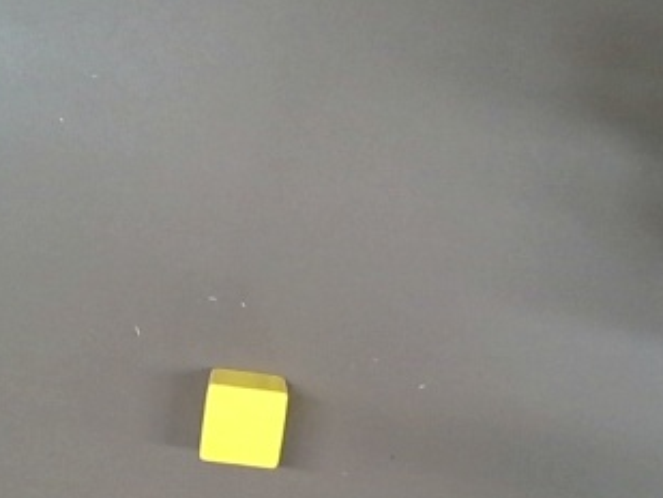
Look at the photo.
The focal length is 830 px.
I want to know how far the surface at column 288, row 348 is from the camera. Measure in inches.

About 21.7 inches.

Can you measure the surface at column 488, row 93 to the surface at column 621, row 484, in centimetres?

~27.9 centimetres

